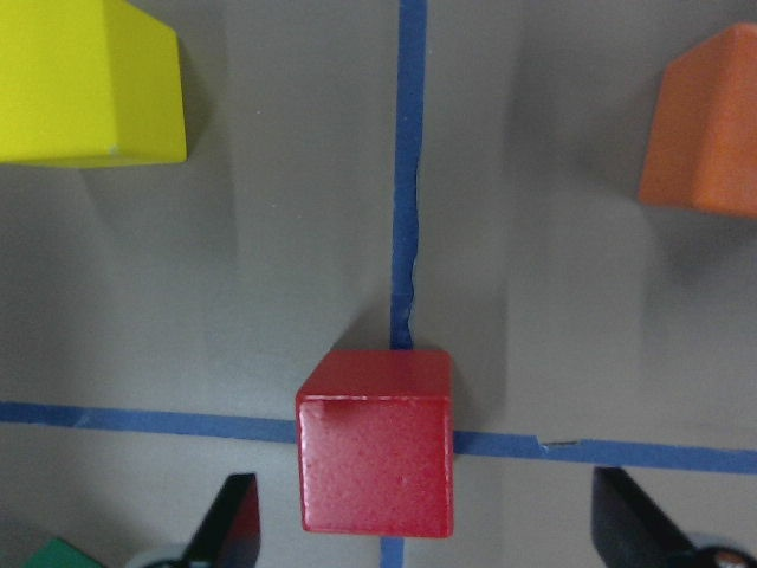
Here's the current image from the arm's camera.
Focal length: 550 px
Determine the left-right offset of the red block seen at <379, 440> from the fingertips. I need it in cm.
1.3 to the left
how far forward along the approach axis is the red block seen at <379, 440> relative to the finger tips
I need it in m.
0.014
